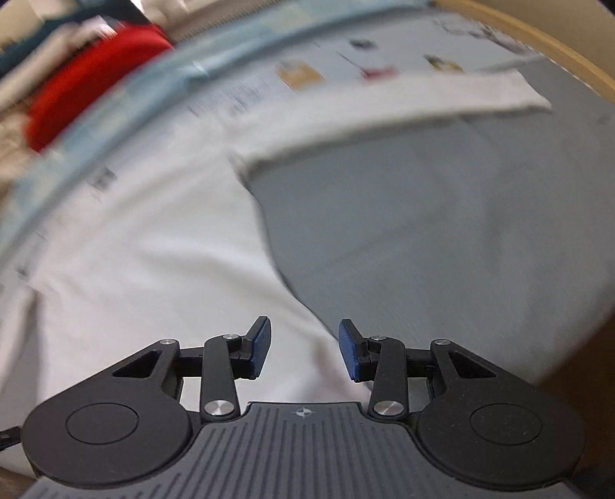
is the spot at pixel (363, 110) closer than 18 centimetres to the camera No.
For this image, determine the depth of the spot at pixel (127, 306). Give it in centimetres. About 32.0 centimetres.
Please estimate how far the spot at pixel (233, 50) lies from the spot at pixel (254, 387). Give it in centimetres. About 79.7 centimetres.
